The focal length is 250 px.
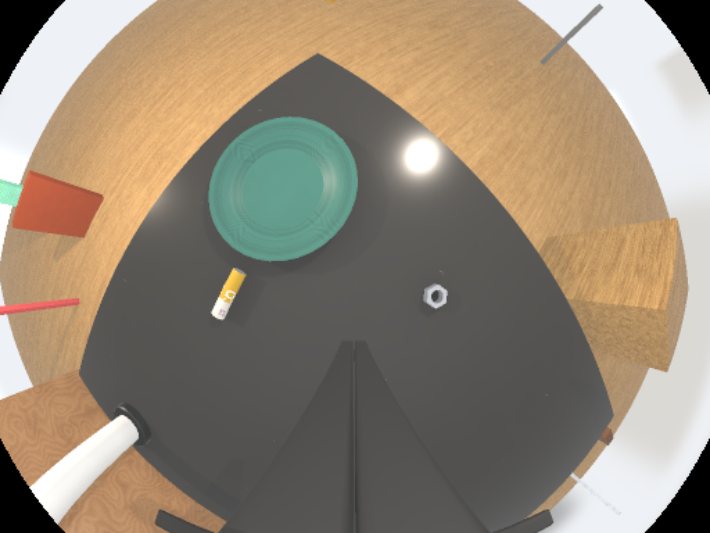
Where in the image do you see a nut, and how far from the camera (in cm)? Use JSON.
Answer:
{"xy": [440, 299], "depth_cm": 29.1}

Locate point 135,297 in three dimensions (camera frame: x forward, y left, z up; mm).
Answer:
(268, 339, -48)

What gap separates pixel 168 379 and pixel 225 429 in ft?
0.379

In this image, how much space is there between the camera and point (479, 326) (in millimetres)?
301

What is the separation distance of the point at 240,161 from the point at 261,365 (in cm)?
26.4

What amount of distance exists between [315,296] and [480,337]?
0.232m

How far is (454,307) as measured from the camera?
299mm

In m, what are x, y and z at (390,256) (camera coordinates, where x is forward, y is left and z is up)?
(0.294, -0.043, 0.013)

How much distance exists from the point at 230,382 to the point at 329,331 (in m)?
0.159

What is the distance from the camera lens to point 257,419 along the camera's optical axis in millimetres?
279

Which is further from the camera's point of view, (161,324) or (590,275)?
(590,275)

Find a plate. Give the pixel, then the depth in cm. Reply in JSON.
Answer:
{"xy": [283, 189], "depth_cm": 28.2}

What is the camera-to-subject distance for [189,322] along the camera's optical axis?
275 millimetres

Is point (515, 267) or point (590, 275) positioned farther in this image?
point (590, 275)

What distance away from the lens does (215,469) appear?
27.1cm

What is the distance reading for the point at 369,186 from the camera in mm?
294

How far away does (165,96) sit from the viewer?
1.120 meters

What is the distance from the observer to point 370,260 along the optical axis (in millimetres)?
292

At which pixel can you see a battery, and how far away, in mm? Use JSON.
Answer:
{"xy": [228, 293], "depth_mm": 263}
